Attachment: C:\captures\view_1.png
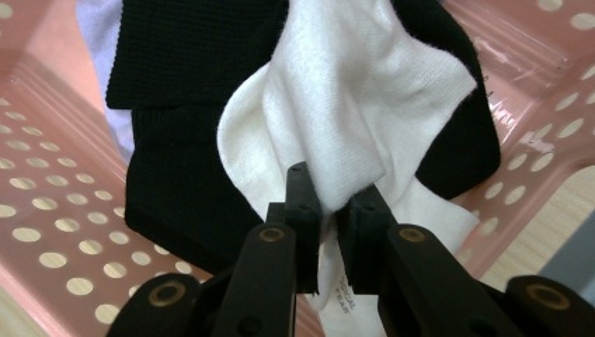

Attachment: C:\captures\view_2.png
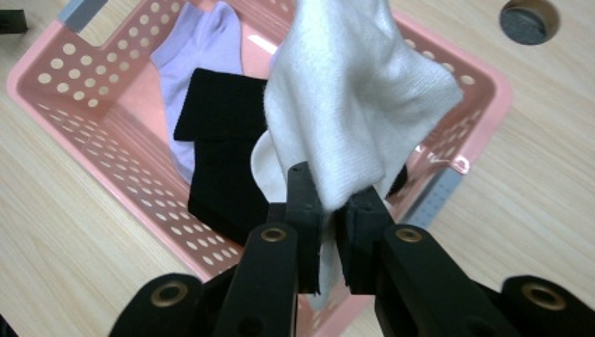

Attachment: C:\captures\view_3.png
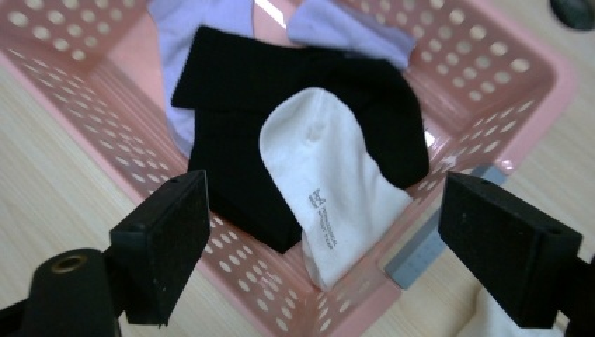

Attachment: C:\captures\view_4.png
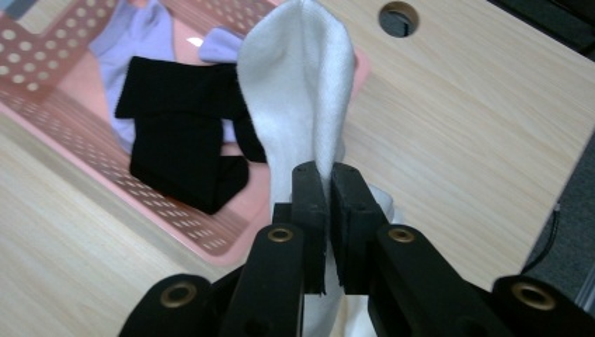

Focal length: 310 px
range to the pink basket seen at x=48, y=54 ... 12.1 inches
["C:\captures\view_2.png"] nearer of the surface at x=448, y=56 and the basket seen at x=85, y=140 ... The surface at x=448, y=56
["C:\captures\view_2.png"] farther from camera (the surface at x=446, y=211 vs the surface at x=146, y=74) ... The surface at x=146, y=74
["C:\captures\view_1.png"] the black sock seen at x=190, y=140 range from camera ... 5.7 inches
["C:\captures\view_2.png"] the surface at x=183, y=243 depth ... 7.7 inches
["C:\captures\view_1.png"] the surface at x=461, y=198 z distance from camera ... 5.8 inches
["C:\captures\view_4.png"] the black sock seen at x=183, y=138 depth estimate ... 11.7 inches
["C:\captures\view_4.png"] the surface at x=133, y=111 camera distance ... 12.4 inches
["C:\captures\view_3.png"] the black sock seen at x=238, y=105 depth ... 8.9 inches
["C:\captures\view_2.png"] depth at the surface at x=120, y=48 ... 10.8 inches
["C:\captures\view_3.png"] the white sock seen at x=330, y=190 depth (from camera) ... 8.2 inches
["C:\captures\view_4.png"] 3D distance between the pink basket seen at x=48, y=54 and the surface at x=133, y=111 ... 4.0 inches
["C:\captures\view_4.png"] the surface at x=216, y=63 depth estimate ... 13.2 inches
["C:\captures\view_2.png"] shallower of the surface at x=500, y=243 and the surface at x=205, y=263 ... The surface at x=205, y=263
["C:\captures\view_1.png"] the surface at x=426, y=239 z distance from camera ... 2.7 inches
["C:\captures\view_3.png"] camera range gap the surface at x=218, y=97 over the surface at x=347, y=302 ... 2.8 inches
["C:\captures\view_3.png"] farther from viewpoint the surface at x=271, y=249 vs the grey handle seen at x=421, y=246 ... The surface at x=271, y=249
